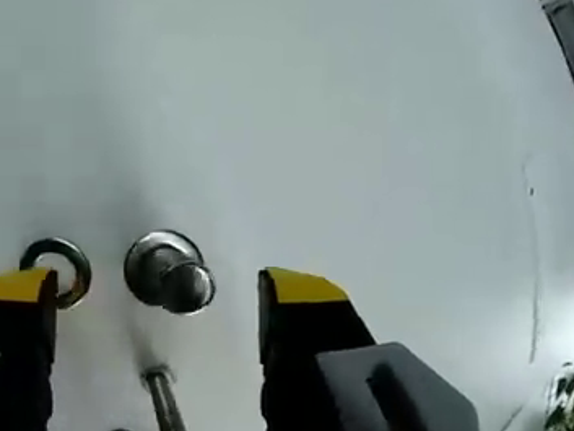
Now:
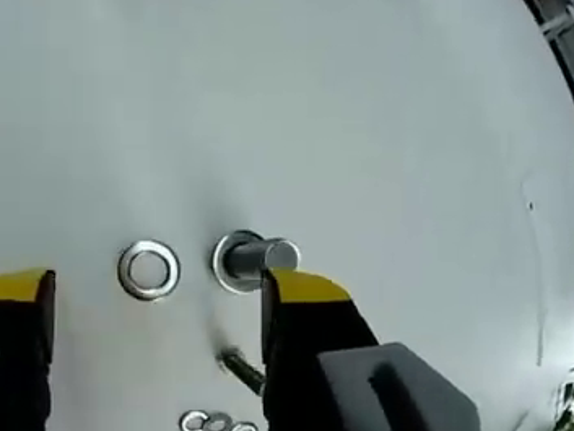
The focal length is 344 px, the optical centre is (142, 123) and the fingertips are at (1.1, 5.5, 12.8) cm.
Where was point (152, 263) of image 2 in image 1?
[61, 265]
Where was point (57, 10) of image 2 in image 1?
out of view
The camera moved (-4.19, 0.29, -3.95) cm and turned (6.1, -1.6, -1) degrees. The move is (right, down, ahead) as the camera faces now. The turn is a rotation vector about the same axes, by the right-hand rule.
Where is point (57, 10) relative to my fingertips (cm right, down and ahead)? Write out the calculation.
Same point in image 1: out of view, so can't triangulate
Estimated depth ≈ 26.3 cm
Right of the camera ≈ -6.9 cm
Down from the camera ≈ -9.2 cm
Offset = (right, down, depth) - fingertips = (-6.9, -9.2, 26.3) - (1.1, 5.5, 12.8) = (-8.0, -14.7, 13.5) cm
Between the fingers? no
